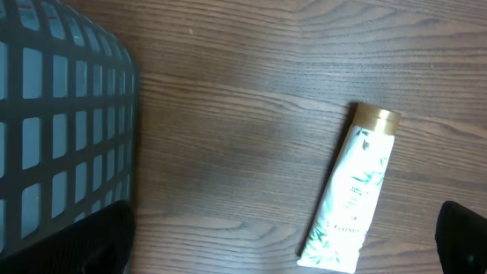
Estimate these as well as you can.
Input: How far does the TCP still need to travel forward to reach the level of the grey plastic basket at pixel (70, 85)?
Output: 0.10 m.
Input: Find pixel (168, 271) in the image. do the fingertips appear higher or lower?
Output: Higher.
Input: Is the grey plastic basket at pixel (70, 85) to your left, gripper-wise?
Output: Yes.
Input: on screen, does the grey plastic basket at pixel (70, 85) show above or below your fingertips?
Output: Above.
